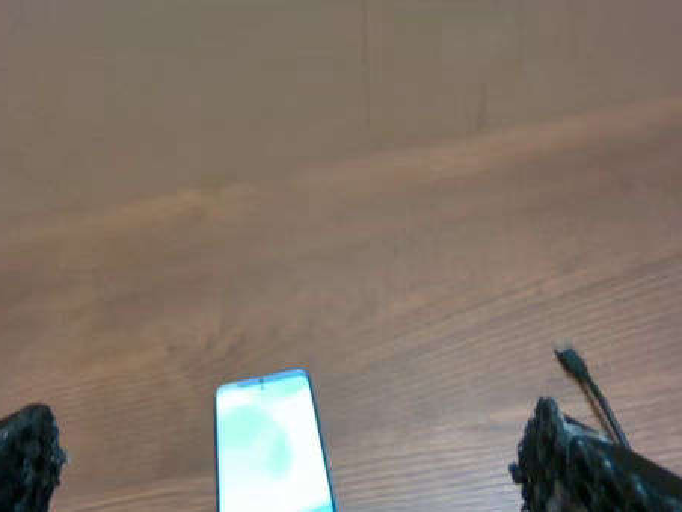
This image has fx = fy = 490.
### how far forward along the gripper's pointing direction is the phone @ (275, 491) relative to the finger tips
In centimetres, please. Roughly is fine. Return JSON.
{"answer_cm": 14}

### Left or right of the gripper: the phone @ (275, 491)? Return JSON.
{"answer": "left"}

